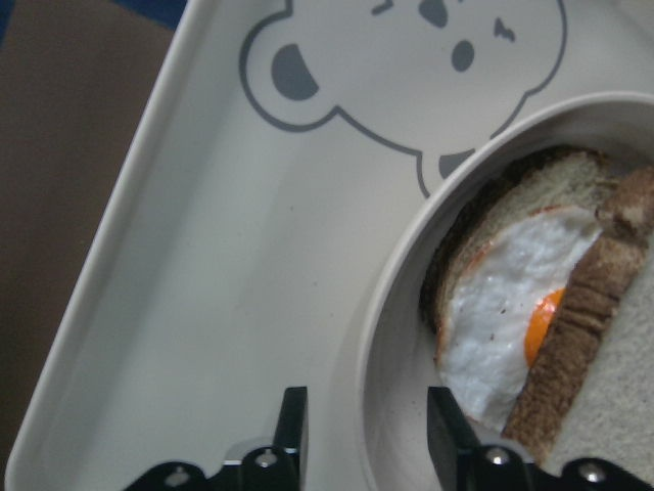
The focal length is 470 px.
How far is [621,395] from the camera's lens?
0.17 metres

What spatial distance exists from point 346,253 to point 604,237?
8.8cm

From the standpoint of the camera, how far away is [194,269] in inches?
6.15

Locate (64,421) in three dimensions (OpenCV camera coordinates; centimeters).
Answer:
(-8.5, 5.6, 15.2)

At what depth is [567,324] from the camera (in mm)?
162

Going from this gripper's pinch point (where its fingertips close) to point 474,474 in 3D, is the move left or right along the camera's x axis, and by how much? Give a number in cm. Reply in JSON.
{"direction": "right", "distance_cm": 2.0}

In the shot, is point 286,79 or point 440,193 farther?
point 440,193

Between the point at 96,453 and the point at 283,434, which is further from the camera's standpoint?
the point at 96,453

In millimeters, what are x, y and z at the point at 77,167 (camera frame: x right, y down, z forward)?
(-74, -23, 138)

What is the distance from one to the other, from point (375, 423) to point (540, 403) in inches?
2.49

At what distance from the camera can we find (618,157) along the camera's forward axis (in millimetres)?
191

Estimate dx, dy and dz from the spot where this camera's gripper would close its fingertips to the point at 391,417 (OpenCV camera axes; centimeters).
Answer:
(1.3, 1.3, 3.6)

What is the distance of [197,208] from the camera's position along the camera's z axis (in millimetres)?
152

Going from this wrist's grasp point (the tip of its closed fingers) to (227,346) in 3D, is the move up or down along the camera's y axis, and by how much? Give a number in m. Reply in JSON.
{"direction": "up", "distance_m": 0.023}

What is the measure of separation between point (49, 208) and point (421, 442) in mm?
169

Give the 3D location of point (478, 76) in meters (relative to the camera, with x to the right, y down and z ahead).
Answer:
(0.056, -0.064, 0.178)

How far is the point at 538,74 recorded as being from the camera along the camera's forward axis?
0.613ft

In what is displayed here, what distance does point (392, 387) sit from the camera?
0.19 meters

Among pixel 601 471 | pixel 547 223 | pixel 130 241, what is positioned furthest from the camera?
pixel 547 223

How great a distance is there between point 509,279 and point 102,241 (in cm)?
14.1

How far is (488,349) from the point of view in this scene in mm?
187

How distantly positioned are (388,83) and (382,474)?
5.97 inches

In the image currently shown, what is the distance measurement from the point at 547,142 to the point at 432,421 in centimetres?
11.2

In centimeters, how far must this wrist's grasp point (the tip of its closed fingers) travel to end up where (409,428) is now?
5.1

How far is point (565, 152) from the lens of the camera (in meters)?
0.18

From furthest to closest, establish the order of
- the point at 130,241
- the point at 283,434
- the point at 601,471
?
the point at 130,241
the point at 283,434
the point at 601,471

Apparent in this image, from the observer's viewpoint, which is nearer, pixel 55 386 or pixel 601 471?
pixel 601 471
